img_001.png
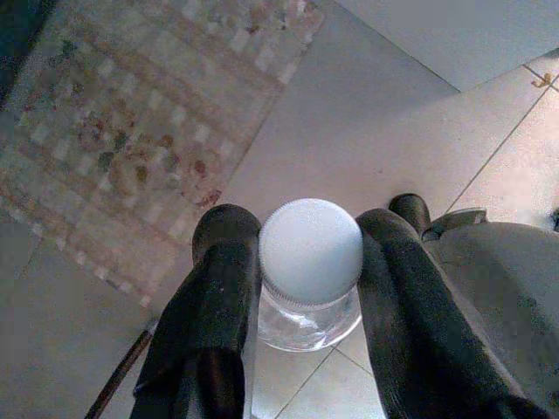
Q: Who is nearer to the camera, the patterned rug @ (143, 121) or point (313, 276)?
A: Point (313, 276).
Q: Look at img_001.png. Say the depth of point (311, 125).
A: Roughly 62.6 cm.
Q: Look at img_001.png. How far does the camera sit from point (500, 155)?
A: Roughly 59.2 cm.
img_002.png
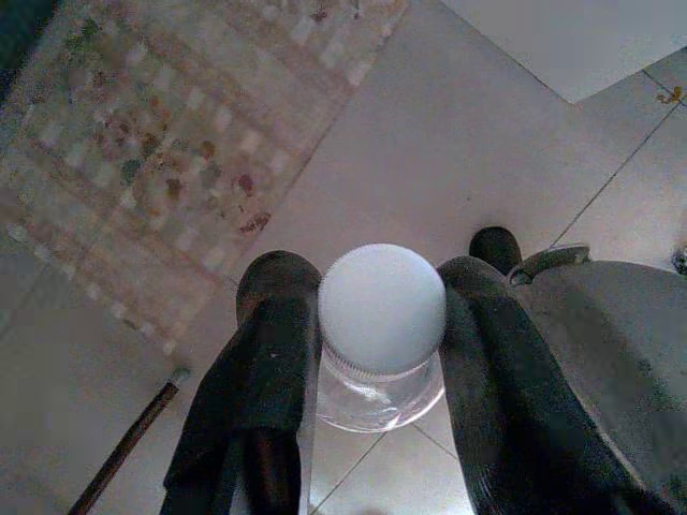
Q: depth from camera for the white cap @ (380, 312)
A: Roughly 8.6 cm.
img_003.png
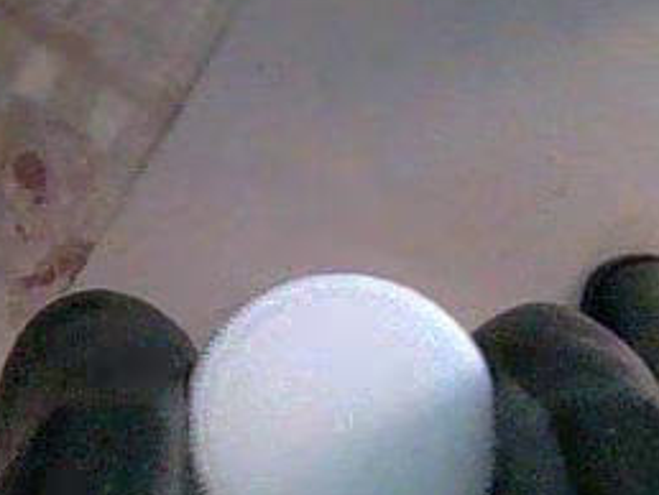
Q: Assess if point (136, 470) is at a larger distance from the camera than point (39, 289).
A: No.
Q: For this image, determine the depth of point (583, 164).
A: Roughly 62.7 cm.
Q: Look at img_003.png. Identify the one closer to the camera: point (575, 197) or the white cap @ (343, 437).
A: The white cap @ (343, 437).
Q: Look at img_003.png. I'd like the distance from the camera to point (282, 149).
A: Roughly 64.4 cm.
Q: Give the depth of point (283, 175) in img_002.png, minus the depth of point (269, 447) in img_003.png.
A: 56.9 cm.
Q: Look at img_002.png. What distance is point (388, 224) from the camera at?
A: Roughly 63.9 cm.
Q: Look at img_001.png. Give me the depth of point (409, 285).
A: Roughly 6.6 cm.
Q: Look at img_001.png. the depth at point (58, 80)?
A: Roughly 68.3 cm.
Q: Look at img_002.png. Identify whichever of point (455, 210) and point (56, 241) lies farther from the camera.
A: Point (56, 241).
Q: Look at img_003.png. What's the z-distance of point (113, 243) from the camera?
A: Roughly 65.8 cm.
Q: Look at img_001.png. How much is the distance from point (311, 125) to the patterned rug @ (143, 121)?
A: Roughly 31.6 cm.
